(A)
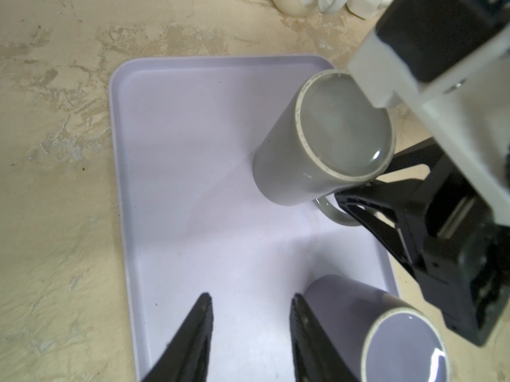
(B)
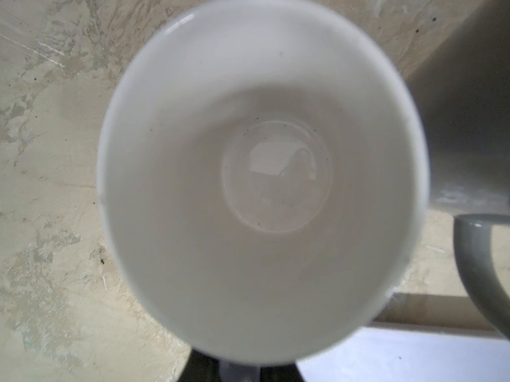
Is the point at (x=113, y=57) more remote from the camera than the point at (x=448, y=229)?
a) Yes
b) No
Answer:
a)
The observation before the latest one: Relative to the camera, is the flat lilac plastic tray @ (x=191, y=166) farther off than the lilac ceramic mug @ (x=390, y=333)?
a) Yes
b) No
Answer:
a)
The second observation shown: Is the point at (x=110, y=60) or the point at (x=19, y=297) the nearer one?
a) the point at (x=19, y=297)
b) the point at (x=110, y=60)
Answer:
b)
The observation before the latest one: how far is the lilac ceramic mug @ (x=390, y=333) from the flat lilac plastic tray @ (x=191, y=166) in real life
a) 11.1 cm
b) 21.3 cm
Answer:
b)
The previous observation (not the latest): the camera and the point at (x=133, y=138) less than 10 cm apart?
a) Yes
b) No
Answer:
b)
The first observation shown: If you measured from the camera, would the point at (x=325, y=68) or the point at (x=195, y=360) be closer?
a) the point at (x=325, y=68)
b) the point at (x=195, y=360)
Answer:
b)
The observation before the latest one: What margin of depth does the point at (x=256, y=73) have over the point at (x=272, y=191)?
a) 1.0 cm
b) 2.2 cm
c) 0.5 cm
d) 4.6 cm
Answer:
d)
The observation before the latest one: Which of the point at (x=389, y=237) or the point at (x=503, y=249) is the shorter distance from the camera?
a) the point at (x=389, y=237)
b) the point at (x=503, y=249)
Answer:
b)
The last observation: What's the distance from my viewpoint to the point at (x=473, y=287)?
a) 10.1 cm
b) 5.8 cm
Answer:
a)
